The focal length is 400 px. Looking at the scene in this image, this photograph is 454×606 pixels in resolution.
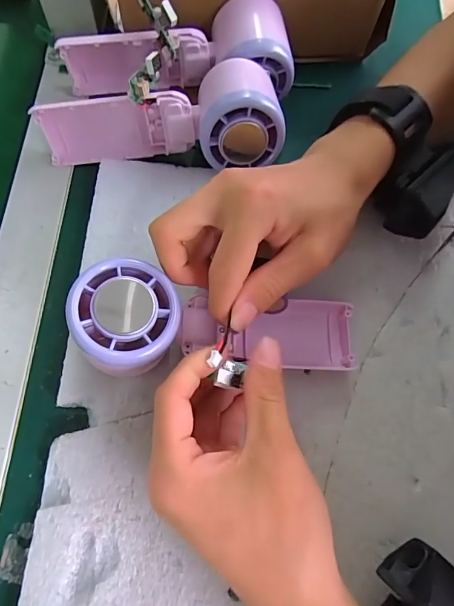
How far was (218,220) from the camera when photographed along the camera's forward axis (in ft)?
0.68

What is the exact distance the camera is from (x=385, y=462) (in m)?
0.23

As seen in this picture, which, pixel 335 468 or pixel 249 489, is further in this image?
pixel 335 468

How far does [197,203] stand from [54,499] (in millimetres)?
180

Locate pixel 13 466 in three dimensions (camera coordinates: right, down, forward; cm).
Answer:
(-12.8, 9.9, 22.9)

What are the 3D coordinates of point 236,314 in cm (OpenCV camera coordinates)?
(0.5, 0.8, 20.3)

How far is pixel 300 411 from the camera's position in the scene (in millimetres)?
244

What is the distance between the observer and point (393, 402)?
247 mm

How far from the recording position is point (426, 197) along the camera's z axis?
0.25m

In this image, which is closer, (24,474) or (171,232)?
(171,232)

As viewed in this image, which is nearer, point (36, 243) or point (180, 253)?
point (180, 253)

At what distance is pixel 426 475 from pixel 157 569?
0.16 meters

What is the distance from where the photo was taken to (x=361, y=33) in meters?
0.34

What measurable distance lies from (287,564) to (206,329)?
0.402 feet

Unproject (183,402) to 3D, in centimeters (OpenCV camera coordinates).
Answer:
(-2.1, 4.8, 18.3)

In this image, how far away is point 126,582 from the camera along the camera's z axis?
0.665ft

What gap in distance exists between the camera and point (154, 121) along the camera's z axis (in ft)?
0.94

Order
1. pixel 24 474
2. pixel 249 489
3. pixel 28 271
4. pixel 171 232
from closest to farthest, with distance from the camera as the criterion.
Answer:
pixel 249 489 < pixel 171 232 < pixel 24 474 < pixel 28 271

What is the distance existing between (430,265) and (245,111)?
163mm

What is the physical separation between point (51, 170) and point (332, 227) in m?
0.21

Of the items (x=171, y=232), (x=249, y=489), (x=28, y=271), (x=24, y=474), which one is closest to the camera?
(x=249, y=489)

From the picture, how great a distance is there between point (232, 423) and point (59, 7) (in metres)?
0.34

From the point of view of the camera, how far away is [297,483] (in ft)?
0.54
